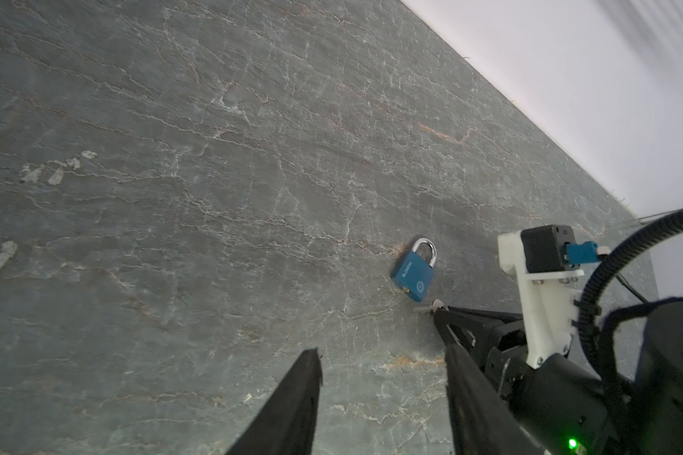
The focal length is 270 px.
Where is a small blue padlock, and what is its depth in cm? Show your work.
Location: (414, 272)
Edges: (404, 258), (432, 278)
Size in pixels = √((432 − 404)² + (278 − 258)²) = 34 px
Physical size ≈ 3.7 cm
Depth = focal length × physical size / size in pixels = 270 × 3.7 / 34 = 29.4 cm
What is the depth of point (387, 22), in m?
0.390
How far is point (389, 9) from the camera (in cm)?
40.2
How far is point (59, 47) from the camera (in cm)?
19.3
